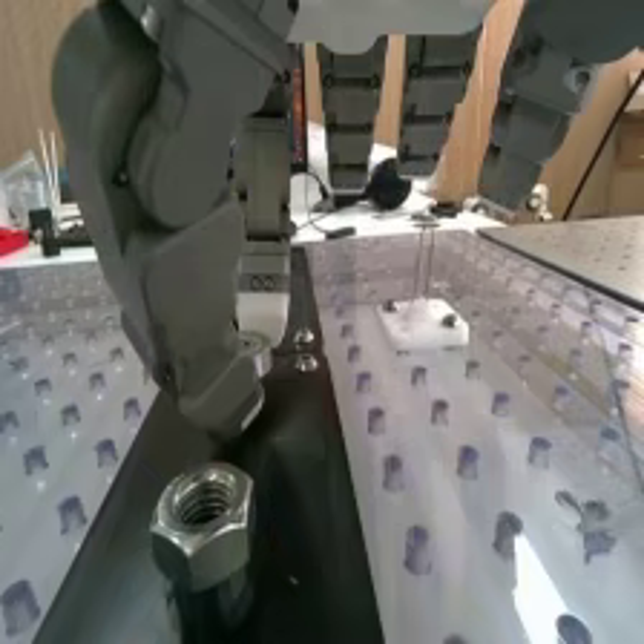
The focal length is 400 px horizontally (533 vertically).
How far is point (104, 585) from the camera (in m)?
0.085
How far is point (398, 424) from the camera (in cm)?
14.3
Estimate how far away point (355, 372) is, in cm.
17.5
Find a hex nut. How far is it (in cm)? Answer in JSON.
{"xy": [211, 527], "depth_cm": 7.3}
